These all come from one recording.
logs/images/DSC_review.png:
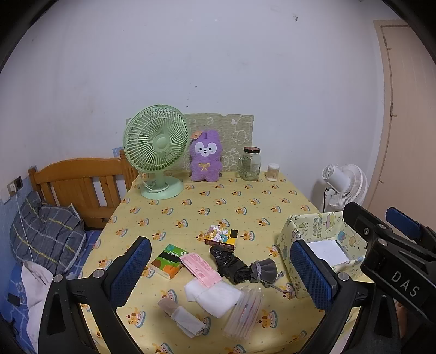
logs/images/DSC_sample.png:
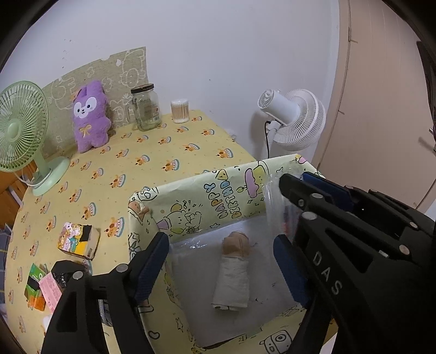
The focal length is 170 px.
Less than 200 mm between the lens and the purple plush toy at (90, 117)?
no
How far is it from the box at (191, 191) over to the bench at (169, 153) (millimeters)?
243 mm
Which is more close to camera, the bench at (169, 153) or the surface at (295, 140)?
the bench at (169, 153)
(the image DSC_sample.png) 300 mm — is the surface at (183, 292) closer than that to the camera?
yes
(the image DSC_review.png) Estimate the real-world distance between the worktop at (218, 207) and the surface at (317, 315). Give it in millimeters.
425 mm
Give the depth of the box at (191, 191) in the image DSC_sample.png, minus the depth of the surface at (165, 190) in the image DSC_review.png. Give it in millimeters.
-447 mm
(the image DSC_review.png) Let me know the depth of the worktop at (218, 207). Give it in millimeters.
546 mm
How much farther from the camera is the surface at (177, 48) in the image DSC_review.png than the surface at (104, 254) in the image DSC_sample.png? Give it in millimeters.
333 mm
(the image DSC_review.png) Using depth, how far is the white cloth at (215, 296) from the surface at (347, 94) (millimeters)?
1161 mm
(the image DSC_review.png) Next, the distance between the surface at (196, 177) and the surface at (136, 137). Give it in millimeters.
334 mm
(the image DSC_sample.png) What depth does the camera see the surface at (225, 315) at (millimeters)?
142 mm
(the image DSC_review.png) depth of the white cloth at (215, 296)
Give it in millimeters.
251 mm
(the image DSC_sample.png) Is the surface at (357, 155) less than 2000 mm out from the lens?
yes
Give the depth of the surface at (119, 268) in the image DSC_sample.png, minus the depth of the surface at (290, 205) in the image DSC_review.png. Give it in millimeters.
-491 mm
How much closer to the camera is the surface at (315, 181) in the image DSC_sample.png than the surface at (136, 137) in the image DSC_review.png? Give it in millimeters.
294 mm
